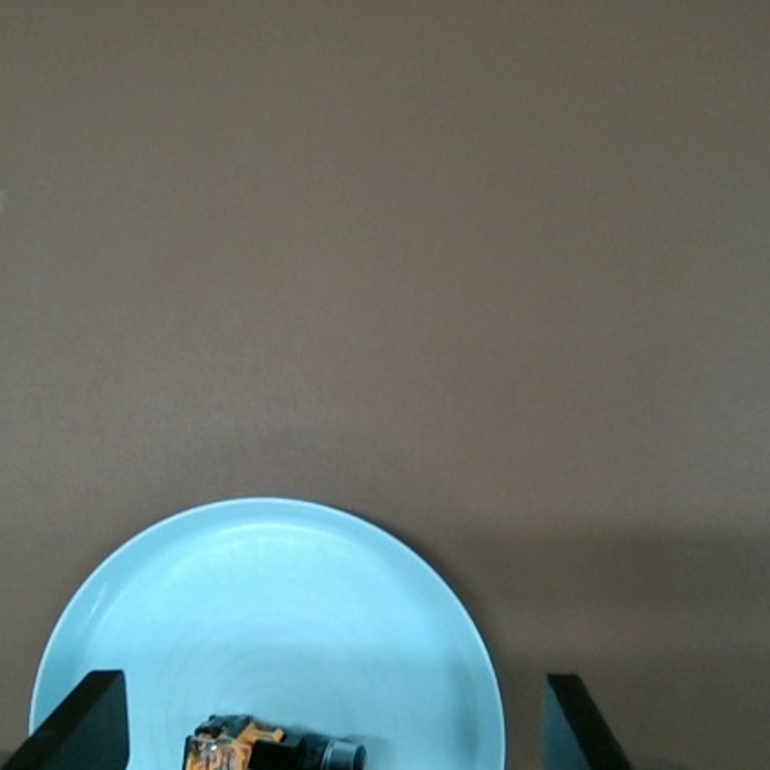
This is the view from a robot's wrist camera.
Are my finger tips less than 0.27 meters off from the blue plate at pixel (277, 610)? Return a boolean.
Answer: True
